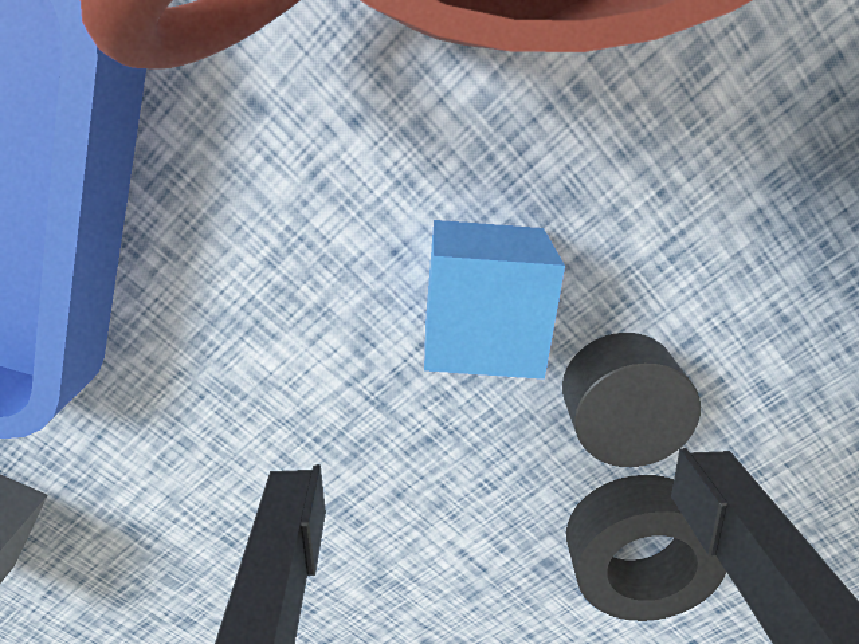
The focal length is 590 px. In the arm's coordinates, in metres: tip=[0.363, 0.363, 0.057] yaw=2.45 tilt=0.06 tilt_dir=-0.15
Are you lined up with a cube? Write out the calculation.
Cube: at (491, 299)
Where the gripper would land: (477, 327)
Gap right in the image ≈ 0.001 m
Gap up in the image ≈ 0.023 m
Image right, in the arm's axes = (cos(yaw), sin(yaw)) = (cos(2.45), sin(2.45)) = (-0.770, 0.638)
Image up, in the arm's axes = (-sin(yaw), cos(yaw)) = (-0.638, -0.770)
Move = gap right × image right + gap up × image up = 0.001 × (-0.770, 0.638) + 0.023 × (-0.638, -0.770) = (-0.015, -0.017) m
Goal = tip + move = (0.363, 0.363) + (-0.015, -0.017) = (0.348, 0.346) m
Length of the move = √((-0.015)² + (-0.017)²) = 0.023 m
Lined up (within 0.02 m)? 0.023 ≥ 0.02, so no
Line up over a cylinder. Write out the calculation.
Cylinder: at (630, 400)
Where the gripper would land: (477, 327)
Gap right in the image ≈ 0.045 m
Gap up in the image ≈ -0.015 m
Image right, in the arm's axes = (cos(yaw), sin(yaw)) = (cos(2.45), sin(2.45)) = (-0.770, 0.638)
Image up, in the arm's axes = (-sin(yaw), cos(yaw)) = (-0.638, -0.770)
Move = gap right × image right + gap up × image up = 0.045 × (-0.770, 0.638) + (-0.015) × (-0.638, -0.770) = (-0.025, 0.040) m
Goal = tip + move = (0.363, 0.363) + (-0.025, 0.040) = (0.338, 0.403) m
Length of the move = √((-0.025)² + 0.040²) = 0.047 m
Lined up before moving (within 0.02 m)? 0.047 ≥ 0.02, so no
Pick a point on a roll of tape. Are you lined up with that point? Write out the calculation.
Roll of tape: at (647, 577)
Where the gripper would land: (477, 327)
Gap right in the image ≈ 0.066 m
Gap up in the image ≈ -0.104 m
Image right, in the arm's axes = (cos(yaw), sin(yaw)) = (cos(2.45), sin(2.45)) = (-0.770, 0.638)
Image up, in the arm's axes = (-sin(yaw), cos(yaw)) = (-0.638, -0.770)
Move = gap right × image right + gap up × image up = 0.066 × (-0.770, 0.638) + (-0.104) × (-0.638, -0.770) = (0.016, 0.122) m
Goal = tip + move = (0.363, 0.363) + (0.016, 0.122) = (0.379, 0.485) m
Length of the move = √(0.016² + 0.122²) = 0.123 m
Lined up (within 0.02 m)? 0.123 ≥ 0.02, so no
